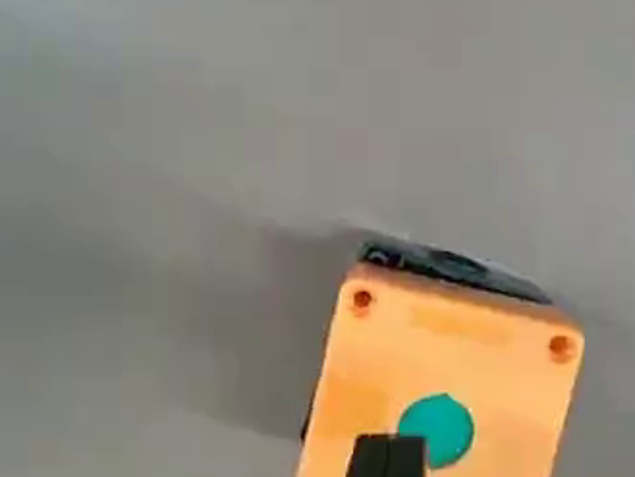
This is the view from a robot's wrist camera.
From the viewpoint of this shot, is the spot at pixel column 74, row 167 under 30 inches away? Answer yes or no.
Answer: Yes.
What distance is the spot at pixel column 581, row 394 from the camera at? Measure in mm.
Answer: 279 millimetres.
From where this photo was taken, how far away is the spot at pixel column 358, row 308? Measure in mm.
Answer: 210 millimetres.
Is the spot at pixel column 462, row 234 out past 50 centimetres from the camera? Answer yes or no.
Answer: No.
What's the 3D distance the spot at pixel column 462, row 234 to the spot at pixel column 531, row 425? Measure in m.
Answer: 0.090 metres.
